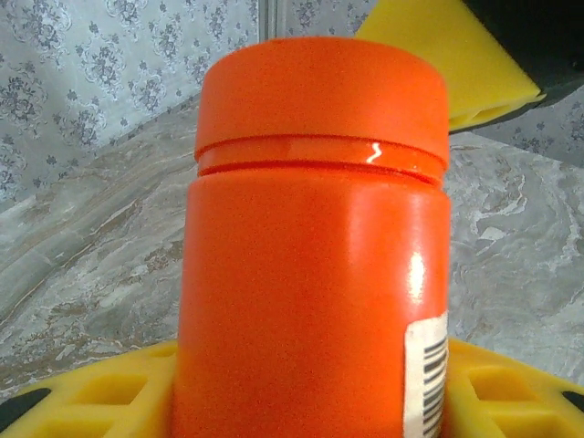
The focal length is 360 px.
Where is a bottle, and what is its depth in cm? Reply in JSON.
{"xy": [313, 317], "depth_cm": 4.9}
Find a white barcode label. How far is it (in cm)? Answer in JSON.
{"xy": [426, 338], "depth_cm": 5.3}
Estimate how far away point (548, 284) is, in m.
0.381
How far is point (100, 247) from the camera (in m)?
0.381
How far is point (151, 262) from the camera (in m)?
0.372
